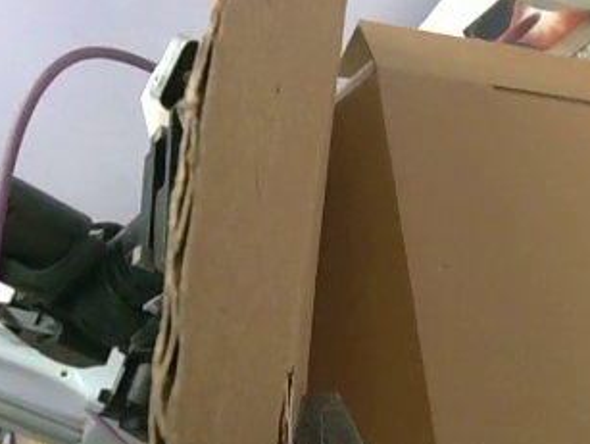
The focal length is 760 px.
Q1. Where along the depth axis is the point at (2,75), counting from the camera? I need it in centimeters. Leave out the unit.
A1. 83.7

Q2. At what distance from the camera does the point at (156,160) appear? I need it in centimeters. Leave out the unit.
A2. 41.0

Q3. How far does the point at (137,172) sit from the point at (166,10)? I need it in centimeters. Leave out the unit.
A3. 18.8

Q4. From where this photo was taken, how far away is the point at (166,10)? I need it in centimeters. Leave out the unit.
A4. 85.7

Q5. How far back is the point at (79,195) relative to the point at (196,333), as seen by the camera? I need it in centimeters. Leave out the unit.
A5. 83.7

Q6. Where along the depth axis is the point at (116,20), counting from the camera? I need it in centimeters. Leave out the unit.
A6. 84.8

Q7. Is the point at (137,172) nearer than 60 centimetres to the camera or not?
A7. Nope

